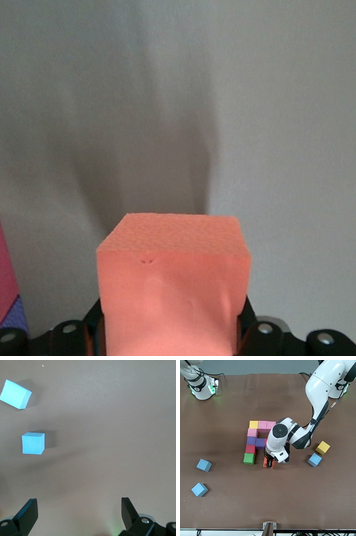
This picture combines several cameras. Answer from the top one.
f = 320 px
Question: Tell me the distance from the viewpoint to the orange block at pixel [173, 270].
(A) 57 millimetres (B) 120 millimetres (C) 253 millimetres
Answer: B

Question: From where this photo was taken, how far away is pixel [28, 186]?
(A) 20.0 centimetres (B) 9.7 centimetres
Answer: A

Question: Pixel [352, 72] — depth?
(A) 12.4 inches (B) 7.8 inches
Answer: B

